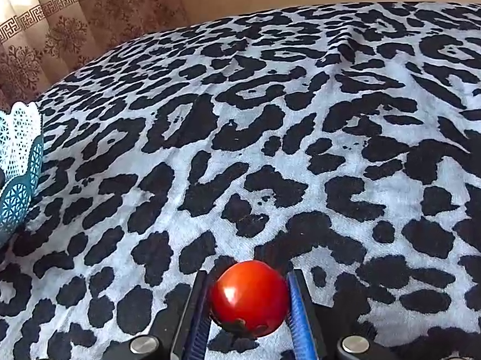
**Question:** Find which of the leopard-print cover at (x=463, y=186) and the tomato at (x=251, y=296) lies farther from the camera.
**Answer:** leopard-print cover

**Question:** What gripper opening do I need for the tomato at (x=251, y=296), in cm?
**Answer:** 2.7

